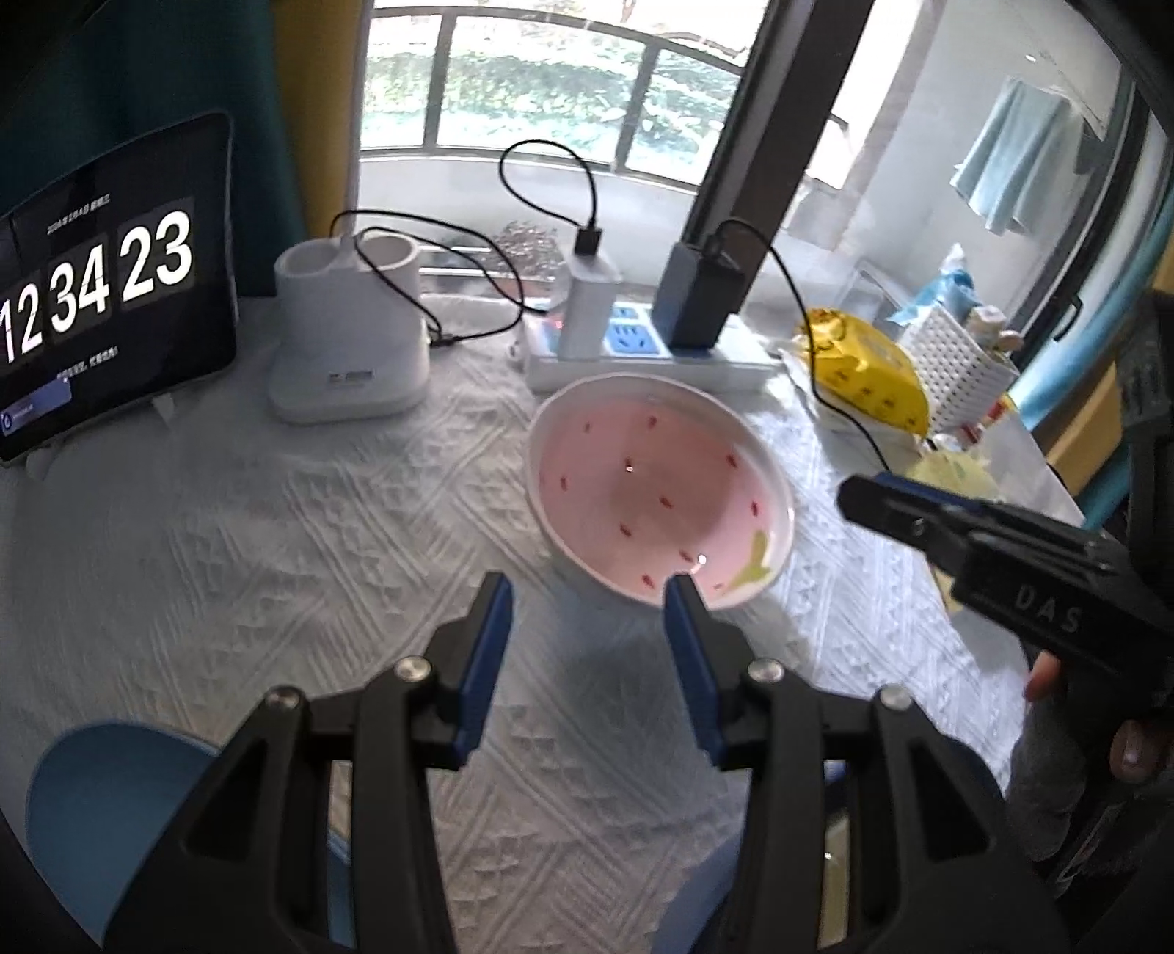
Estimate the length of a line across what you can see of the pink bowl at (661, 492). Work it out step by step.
Real span ≈ 10.9 cm
Opposite edges: (633, 599), (686, 385)
Span in pixels = √((686 - 633)² + (599 - 385)²) = 220 px
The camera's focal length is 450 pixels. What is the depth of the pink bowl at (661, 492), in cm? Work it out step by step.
Depth = focal length × real span / span in pixels = 450 × 10.9 / 220 = 22.3 cm
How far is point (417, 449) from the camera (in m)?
0.228
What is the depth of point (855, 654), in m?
0.208
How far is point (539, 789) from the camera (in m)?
0.144
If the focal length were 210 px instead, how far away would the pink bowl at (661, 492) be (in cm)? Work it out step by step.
Depth = focal length × real span / span in pixels = 210 × 10.9 / 220 = 10.4 cm
